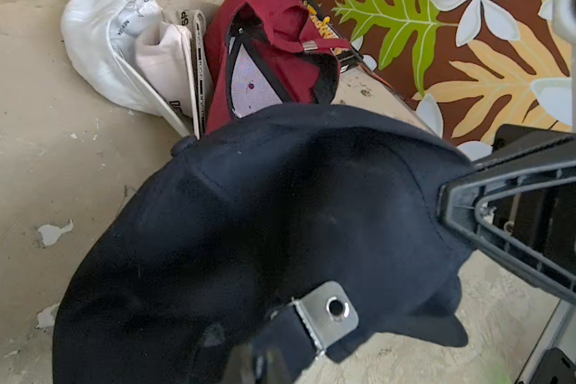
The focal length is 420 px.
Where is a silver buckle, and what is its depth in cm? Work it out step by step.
Location: (327, 313)
Opposite edges: (305, 328), (351, 303)
Size in the image = sqrt((351 - 305)**2 + (328 - 303)**2) = 52 px
Actual size ~ 1.7 cm
Depth = focal length * actual size / size in the image = 420 * 1.7 / 52 = 13.7 cm
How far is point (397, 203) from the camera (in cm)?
16.1
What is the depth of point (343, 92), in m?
0.664
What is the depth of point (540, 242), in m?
0.185
